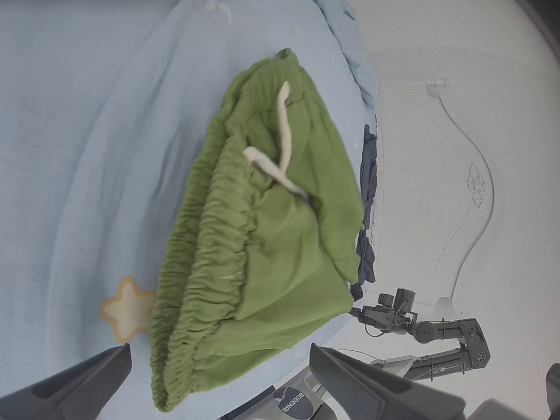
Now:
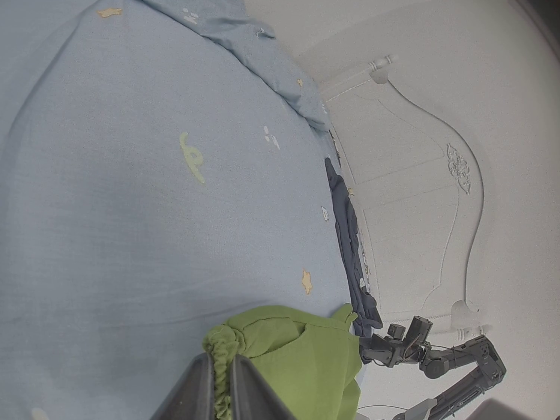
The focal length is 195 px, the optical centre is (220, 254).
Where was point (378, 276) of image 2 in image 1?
[380, 248]
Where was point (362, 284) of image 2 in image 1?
[367, 235]
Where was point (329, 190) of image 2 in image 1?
[362, 139]
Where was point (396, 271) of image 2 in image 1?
[397, 250]
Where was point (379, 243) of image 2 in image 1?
[388, 221]
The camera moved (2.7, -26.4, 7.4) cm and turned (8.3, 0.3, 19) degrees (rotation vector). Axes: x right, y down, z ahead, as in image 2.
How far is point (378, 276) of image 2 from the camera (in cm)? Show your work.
In image 1: (380, 248)
Lens distortion: too large to triangulate
Depth by eye ≈ 74.2 cm
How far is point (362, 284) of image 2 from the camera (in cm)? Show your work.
In image 1: (367, 235)
Lens distortion: too large to triangulate
Depth by eye ≈ 57.9 cm
